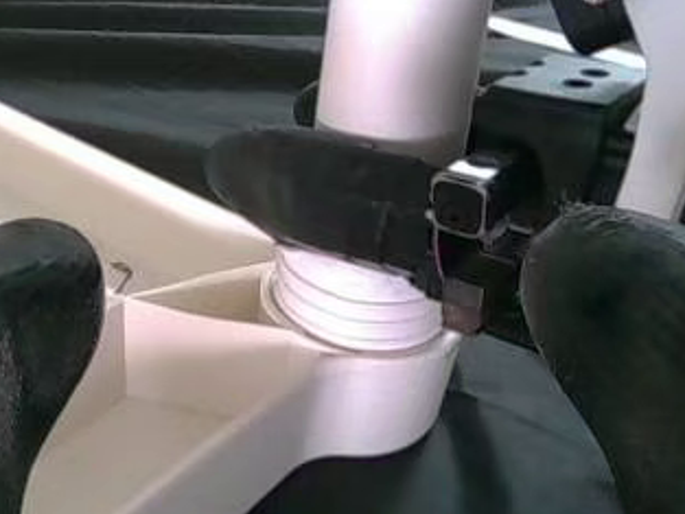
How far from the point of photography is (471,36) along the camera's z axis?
198 mm

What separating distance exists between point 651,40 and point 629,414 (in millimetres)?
102

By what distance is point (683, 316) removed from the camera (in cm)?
7.6

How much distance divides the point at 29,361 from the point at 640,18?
131mm

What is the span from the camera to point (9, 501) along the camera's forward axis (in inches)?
2.90

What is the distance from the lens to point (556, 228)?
0.100 meters

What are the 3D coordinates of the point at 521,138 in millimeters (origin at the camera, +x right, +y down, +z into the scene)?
(37, -25, 191)

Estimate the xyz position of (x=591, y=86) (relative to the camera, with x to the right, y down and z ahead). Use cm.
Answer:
(5.0, -3.5, 18.7)

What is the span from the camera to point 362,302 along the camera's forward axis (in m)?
0.234

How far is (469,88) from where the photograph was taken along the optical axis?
0.666 feet

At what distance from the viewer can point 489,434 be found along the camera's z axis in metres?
0.285

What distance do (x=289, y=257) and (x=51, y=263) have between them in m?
0.156

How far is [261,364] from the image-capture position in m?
0.244

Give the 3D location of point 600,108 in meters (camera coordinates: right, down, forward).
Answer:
(0.049, -0.029, 0.177)

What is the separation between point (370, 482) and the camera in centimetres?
26.2
